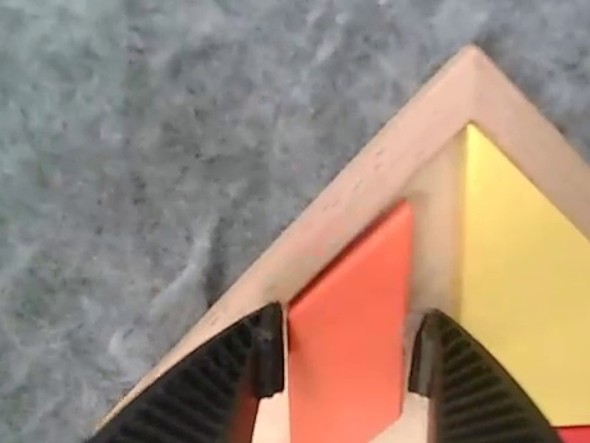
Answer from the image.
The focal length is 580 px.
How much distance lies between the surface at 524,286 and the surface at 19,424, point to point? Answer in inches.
5.0
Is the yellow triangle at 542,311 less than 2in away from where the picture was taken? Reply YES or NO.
NO
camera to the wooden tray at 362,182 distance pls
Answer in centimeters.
12.0
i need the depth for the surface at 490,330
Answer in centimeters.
12.8
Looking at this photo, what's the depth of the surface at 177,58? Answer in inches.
4.7
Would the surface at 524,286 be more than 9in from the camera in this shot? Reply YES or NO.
NO
